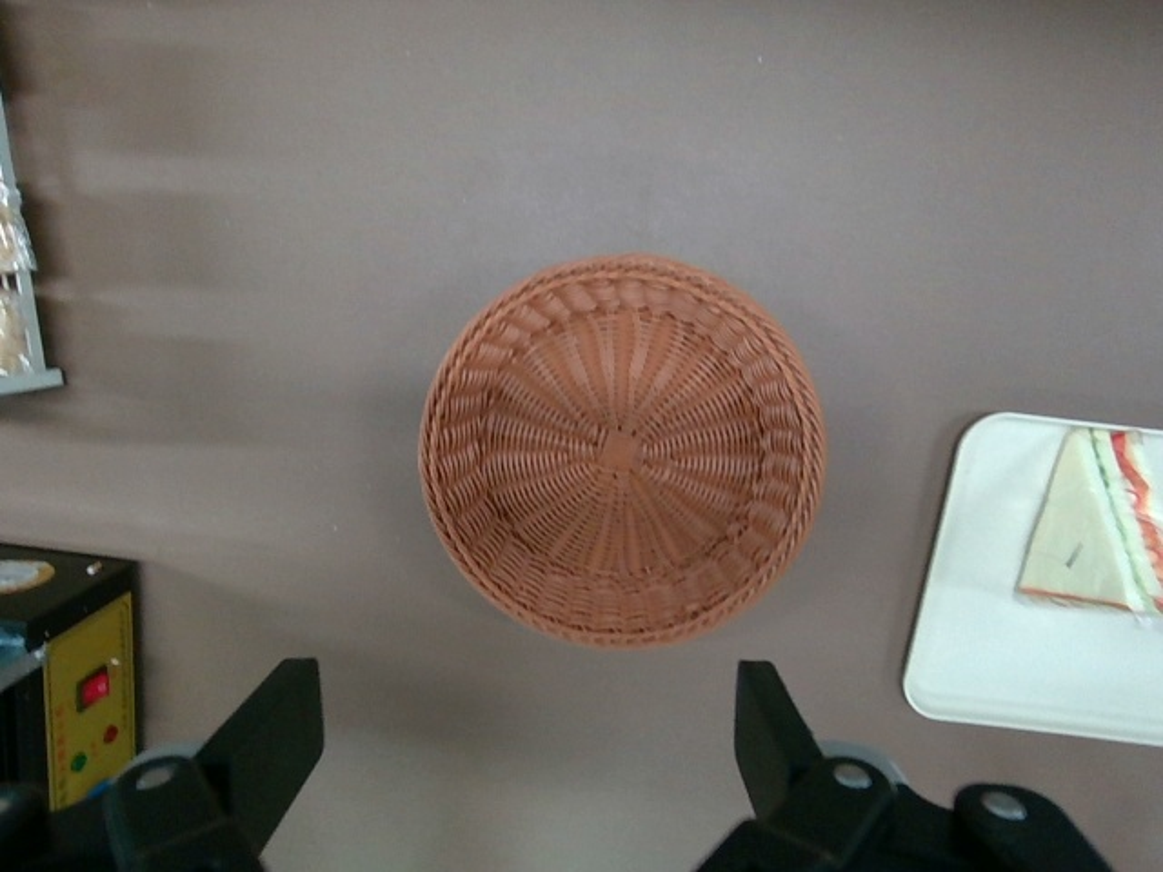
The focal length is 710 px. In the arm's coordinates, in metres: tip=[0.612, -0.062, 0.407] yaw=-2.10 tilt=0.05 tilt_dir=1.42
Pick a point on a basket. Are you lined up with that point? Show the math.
Basket: at (622, 451)
Where the gripper would land: (591, 420)
Error right in the picture ~ 0.024 m
Error up in the picture ~ -0.024 m
Picture right, in the arm's axes = (cos(yaw), sin(yaw)) = (cos(-2.10), sin(-2.10)) = (-0.505, -0.863)
Picture up, in the arm's axes = (-sin(yaw), cos(yaw)) = (0.863, -0.505)
Move = error right * picture right + error up * picture up = 0.024 * (-0.505, -0.863) + (-0.024) * (0.863, -0.505) = (-0.033, -0.009) m
Goal = tip + move = (0.612, -0.062) + (-0.033, -0.009) = (0.579, -0.071) m
Length of the move = sqrt((-0.033)**2 + (-0.009)**2) = 0.034 m
Lined up (within 0.02 m)? 0.034 >= 0.02, so no
